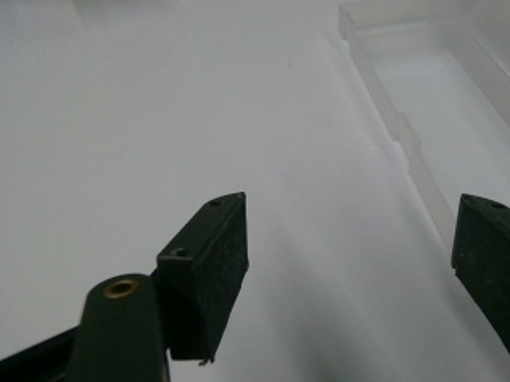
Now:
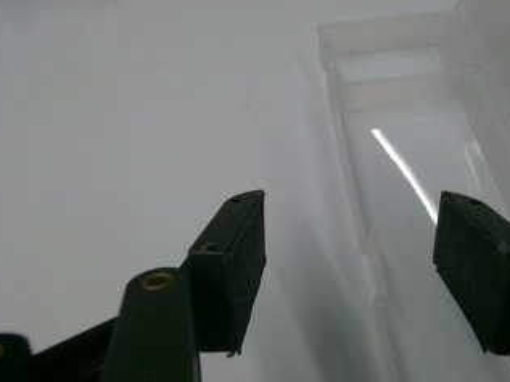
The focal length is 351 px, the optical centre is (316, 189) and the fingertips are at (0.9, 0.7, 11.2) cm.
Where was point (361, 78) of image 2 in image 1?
[374, 33]
